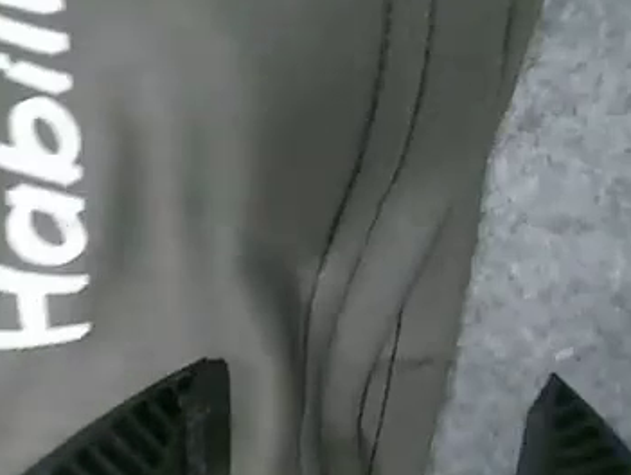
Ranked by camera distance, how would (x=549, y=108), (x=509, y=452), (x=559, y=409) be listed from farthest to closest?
(x=509, y=452), (x=549, y=108), (x=559, y=409)

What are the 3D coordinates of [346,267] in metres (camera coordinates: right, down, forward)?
(0.006, 0.006, 0.152)

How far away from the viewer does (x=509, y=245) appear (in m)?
0.15

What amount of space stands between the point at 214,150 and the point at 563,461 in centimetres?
7.3

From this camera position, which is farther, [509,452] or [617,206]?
[509,452]

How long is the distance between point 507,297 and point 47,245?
86 millimetres

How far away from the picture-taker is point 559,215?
0.15 m

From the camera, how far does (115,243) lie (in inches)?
5.75

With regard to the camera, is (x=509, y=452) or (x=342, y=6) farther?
(x=509, y=452)

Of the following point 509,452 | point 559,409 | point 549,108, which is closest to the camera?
point 559,409

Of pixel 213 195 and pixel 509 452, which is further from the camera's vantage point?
pixel 509 452

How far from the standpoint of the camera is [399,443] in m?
0.17

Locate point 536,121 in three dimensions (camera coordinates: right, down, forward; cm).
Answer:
(3.7, -1.9, 13.8)

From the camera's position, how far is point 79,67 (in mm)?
131

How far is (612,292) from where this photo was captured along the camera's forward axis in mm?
153

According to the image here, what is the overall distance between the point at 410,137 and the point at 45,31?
0.204 feet

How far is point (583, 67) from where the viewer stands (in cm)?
13.4

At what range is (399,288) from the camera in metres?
0.15

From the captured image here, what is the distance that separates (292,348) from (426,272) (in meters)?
0.03

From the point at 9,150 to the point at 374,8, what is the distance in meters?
0.07

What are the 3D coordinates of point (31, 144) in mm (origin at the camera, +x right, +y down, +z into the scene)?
(-48, -16, 137)

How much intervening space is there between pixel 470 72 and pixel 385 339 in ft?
0.18

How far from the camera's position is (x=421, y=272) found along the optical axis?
15.2 centimetres
